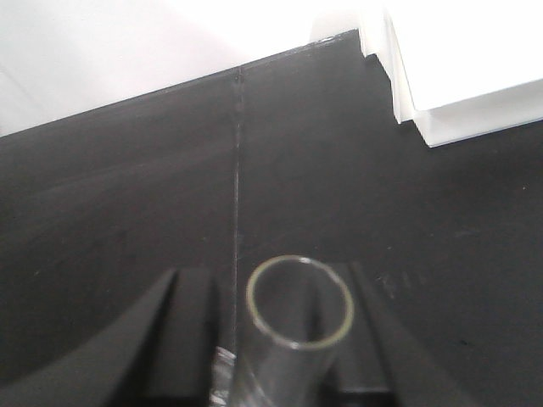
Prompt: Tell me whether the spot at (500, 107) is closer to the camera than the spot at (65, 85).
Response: Yes.

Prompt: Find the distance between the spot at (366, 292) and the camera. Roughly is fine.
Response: Approx. 9 cm.

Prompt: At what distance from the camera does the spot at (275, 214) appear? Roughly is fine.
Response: Approx. 34 cm.

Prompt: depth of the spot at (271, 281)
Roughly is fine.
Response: Approx. 9 cm.

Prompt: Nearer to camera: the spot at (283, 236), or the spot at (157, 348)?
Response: The spot at (157, 348).

